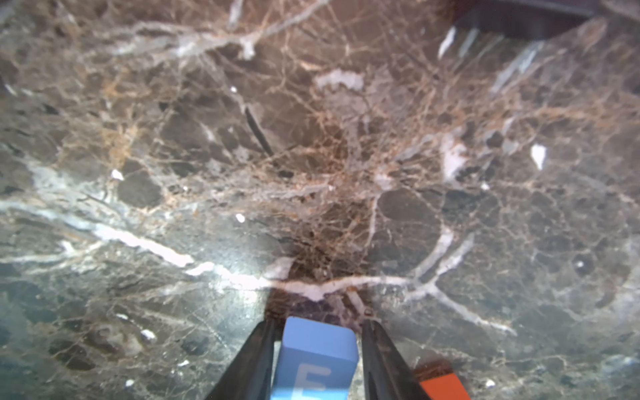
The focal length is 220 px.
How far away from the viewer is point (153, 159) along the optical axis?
81mm

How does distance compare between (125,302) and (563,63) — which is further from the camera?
(125,302)

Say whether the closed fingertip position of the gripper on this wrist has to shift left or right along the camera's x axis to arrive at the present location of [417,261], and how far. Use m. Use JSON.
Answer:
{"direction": "right", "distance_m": 0.040}

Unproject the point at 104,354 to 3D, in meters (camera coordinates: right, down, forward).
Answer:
(-0.096, 0.063, 0.101)

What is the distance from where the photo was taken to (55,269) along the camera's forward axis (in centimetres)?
9.1

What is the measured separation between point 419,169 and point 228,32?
7.7 centimetres

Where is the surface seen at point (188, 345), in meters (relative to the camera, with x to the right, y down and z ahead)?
(-0.057, 0.058, 0.099)

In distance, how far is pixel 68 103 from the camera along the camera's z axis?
7.7 centimetres

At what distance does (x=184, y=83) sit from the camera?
7.6 centimetres

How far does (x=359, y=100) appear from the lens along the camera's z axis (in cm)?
7.7

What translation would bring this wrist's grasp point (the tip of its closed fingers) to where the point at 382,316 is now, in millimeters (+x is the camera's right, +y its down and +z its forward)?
(27, -6, 0)

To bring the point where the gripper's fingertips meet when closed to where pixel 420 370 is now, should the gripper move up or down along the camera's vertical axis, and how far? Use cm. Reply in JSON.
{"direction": "down", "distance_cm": 1.9}

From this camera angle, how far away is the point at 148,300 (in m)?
0.094

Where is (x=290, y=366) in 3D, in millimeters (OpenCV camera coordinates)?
(-10, 54, 80)

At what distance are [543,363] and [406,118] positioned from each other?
12.0 centimetres

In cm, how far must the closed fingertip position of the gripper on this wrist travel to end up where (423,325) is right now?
4.5

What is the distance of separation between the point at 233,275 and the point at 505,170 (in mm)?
110

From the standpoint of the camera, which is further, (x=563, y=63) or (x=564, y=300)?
(x=564, y=300)

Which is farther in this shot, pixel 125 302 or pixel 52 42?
pixel 125 302

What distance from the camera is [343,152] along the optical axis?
0.264 feet

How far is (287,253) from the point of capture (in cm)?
8.9

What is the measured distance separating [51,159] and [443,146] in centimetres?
14.1

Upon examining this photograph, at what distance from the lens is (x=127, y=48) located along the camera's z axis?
0.073m

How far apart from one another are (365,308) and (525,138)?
8.3 cm
